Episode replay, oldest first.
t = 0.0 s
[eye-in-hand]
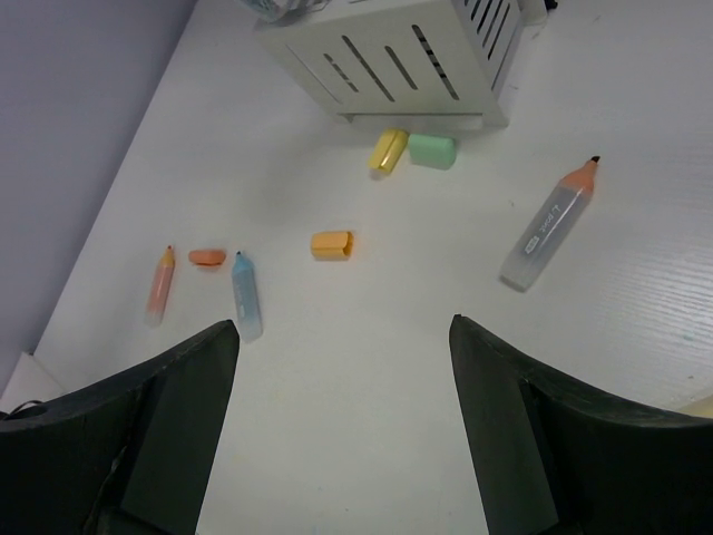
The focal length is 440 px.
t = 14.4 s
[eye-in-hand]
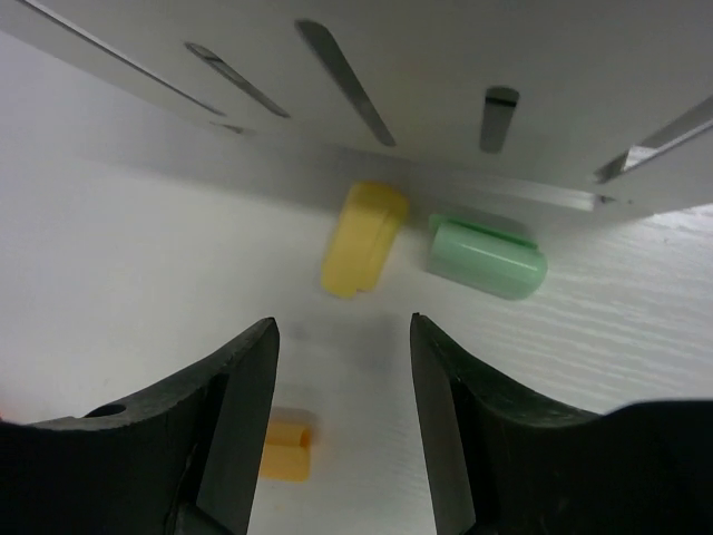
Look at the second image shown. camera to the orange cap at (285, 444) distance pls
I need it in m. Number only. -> 0.178
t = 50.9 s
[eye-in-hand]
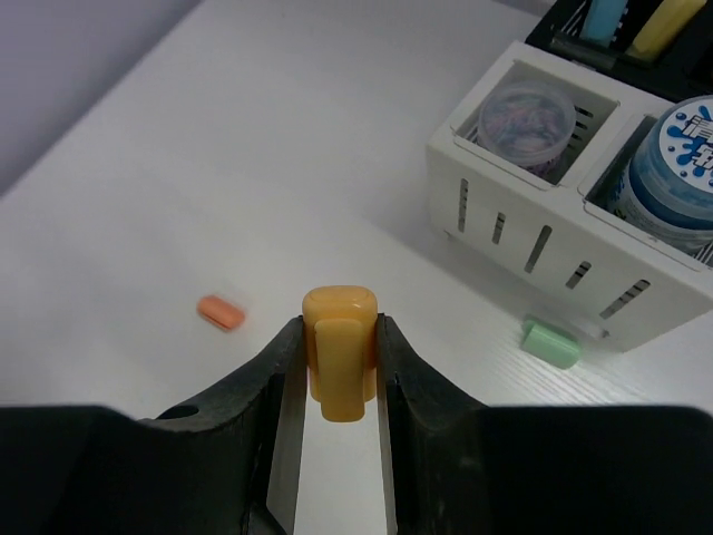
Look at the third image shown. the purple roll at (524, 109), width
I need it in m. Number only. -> 0.061
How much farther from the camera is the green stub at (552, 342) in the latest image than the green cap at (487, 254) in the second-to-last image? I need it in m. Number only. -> 0.182
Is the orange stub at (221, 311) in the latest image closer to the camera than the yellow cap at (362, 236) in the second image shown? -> nope
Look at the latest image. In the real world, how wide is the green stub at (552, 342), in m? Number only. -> 0.027
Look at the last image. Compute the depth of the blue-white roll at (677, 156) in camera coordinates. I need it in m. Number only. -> 0.220
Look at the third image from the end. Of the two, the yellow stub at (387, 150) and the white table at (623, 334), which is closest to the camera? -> white table
